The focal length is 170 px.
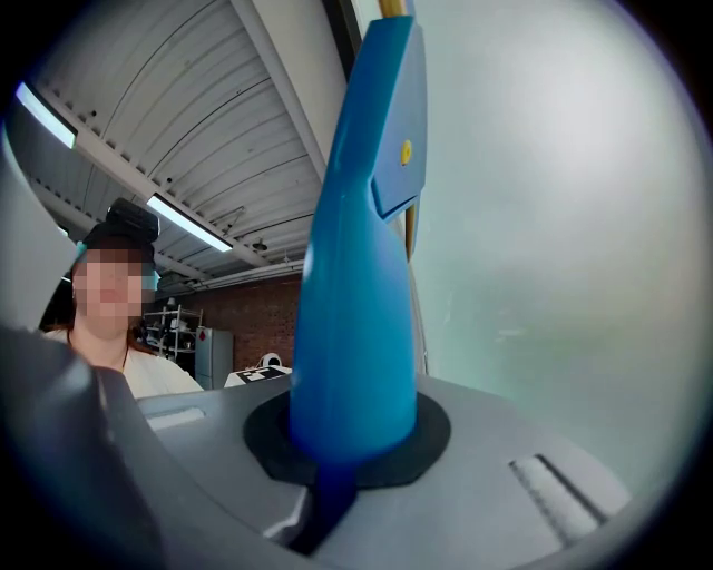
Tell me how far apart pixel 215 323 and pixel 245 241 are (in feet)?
6.612

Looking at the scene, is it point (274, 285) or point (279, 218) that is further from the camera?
point (274, 285)

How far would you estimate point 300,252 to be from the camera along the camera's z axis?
9.208 ft

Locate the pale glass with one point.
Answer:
[557, 222]

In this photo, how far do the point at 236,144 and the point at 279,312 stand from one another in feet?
8.108

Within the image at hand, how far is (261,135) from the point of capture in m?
1.014

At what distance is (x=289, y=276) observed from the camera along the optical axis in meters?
2.937

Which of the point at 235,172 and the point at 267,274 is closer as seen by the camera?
the point at 235,172

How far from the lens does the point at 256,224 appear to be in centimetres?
206.2

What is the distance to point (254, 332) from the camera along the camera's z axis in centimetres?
272.4

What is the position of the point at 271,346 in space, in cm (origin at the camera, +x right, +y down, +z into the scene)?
(-142.3, 115.9, 260.0)

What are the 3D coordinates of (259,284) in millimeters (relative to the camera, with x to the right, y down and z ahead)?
(-1841, 103, 2999)

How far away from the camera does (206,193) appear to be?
1.384 meters

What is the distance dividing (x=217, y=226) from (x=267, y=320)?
1.725m

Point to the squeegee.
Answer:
(358, 300)

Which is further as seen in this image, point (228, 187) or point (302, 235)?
point (302, 235)

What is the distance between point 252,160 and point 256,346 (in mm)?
2808

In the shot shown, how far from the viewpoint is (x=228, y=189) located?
4.727 feet

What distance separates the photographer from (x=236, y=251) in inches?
92.84
